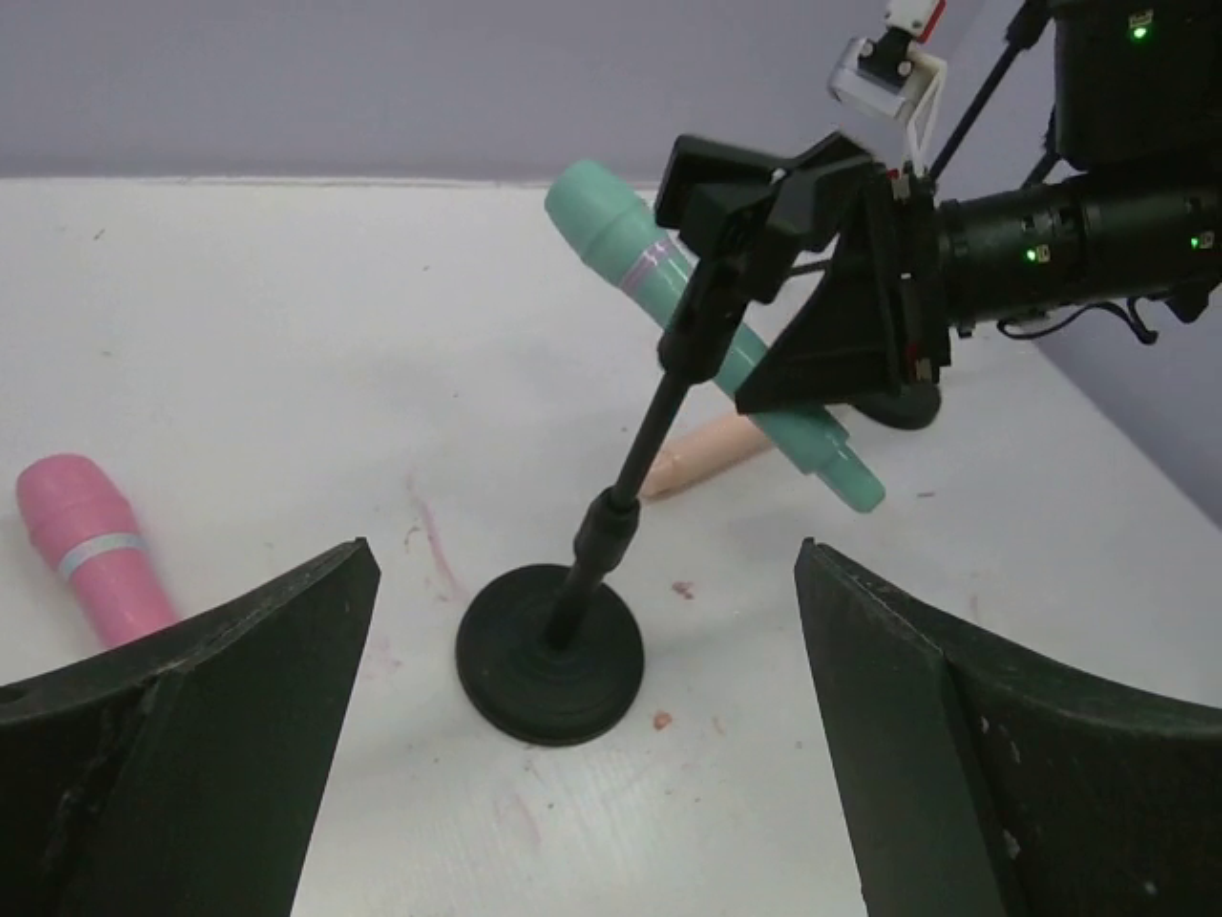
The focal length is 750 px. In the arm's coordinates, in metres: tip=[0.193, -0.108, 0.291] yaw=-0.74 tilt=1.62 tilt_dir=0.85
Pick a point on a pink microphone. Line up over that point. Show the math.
Pink microphone: pixel (79, 516)
Spot straight below the gripper: (440, 899)
Error right in the image ≈ -0.208 m
Error up in the image ≈ 0.147 m
Image right, in the arm's axes = (cos(yaw), sin(yaw)) = (cos(-0.74), sin(-0.74)) = (0.738, -0.674)
Image up, in the arm's axes = (-sin(yaw), cos(yaw)) = (0.674, 0.738)
Move = error right · image right + error up · image up = -0.208 · (0.738, -0.674) + 0.147 · (0.674, 0.738) = (-0.054, 0.249) m
Target = tip + move = (0.193, -0.108) + (-0.054, 0.249) = (0.139, 0.141) m
Length of the move = √((-0.054)² + 0.249²) = 0.255 m
Lined up already (within 0.02 m)? 0.255 ≥ 0.02, so no
